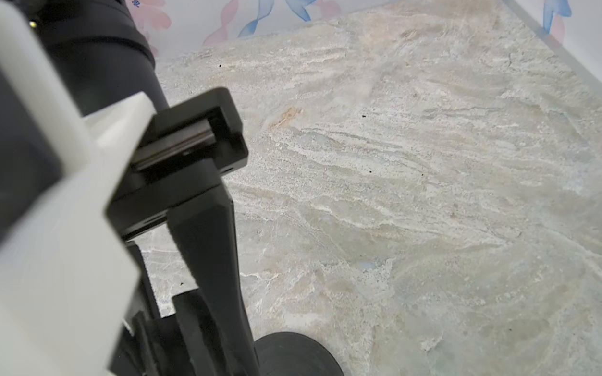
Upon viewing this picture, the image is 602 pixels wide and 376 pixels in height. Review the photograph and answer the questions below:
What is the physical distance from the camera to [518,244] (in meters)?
0.36

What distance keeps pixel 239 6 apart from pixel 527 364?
643mm

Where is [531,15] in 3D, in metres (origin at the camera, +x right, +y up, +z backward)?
(0.373, 0.261, -0.592)

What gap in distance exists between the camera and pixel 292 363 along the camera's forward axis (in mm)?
296

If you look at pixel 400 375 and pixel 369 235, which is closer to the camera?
pixel 400 375

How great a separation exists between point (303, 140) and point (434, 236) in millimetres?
201

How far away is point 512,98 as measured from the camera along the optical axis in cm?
48.1

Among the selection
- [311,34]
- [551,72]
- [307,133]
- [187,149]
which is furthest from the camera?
[311,34]

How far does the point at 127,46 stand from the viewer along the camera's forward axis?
116 mm

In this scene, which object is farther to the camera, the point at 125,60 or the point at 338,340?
the point at 338,340

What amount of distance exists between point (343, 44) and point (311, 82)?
0.327 feet

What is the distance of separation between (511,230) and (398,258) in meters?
0.13

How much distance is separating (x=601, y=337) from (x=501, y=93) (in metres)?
0.30

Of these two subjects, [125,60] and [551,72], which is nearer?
[125,60]

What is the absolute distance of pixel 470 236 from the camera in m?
0.37

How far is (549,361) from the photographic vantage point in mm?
300

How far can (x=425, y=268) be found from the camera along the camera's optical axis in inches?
13.78

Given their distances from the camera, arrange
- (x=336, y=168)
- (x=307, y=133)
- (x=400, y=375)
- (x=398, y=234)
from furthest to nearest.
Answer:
1. (x=307, y=133)
2. (x=336, y=168)
3. (x=398, y=234)
4. (x=400, y=375)

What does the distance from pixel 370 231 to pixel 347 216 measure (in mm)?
30

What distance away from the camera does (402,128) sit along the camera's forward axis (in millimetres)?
459

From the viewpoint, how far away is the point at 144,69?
0.390 feet

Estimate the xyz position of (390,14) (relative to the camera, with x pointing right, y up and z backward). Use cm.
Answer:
(15.2, 28.0, -60.5)

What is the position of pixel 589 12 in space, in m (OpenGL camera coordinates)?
(0.396, 0.223, -0.509)
